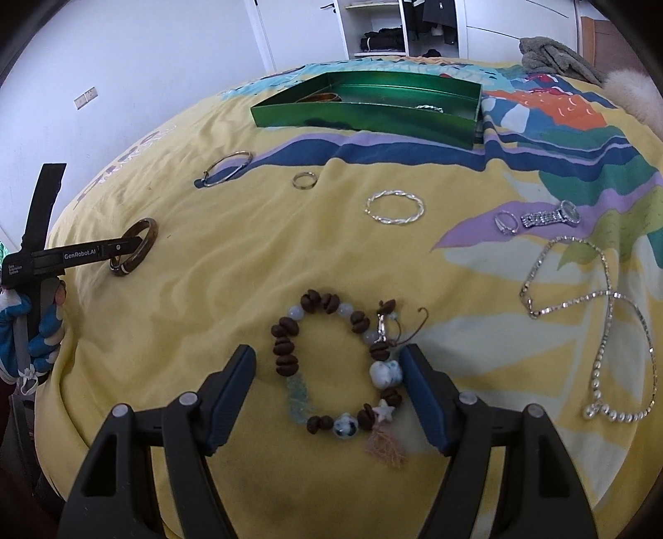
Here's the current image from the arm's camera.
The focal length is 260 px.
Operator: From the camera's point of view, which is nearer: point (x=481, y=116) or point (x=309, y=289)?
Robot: Point (x=309, y=289)
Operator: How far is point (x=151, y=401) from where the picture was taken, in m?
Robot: 0.116 m
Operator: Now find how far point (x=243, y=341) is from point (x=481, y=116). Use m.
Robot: 0.316 m
